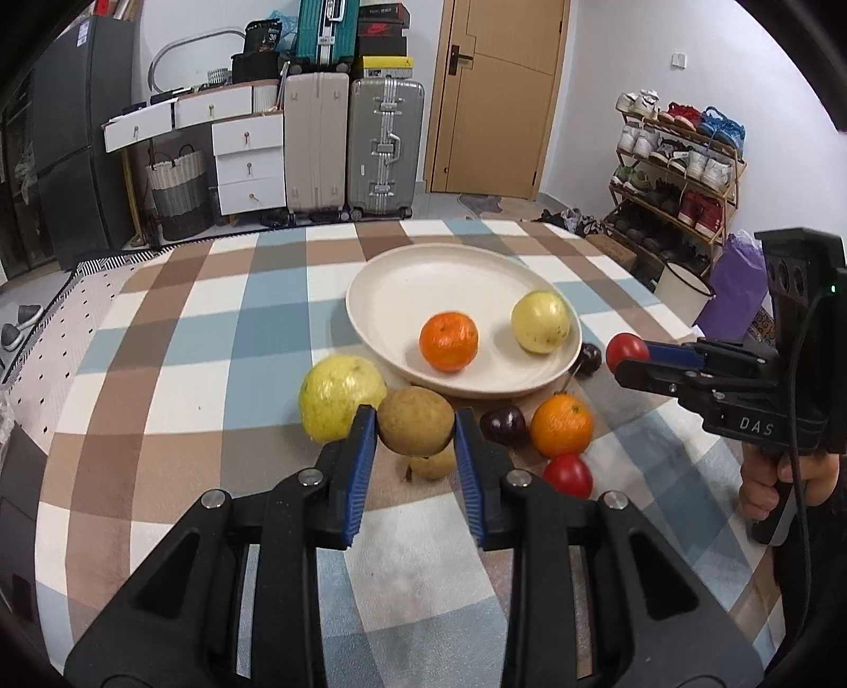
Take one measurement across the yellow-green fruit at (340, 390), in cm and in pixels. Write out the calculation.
Actual size ≈ 5.0 cm
Endpoints: (303, 425), (372, 363)
Size in the image = √((372 − 303)² + (425 − 363)²) = 93 px
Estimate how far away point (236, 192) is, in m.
1.32
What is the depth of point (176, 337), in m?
0.23
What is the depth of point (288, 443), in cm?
17.8
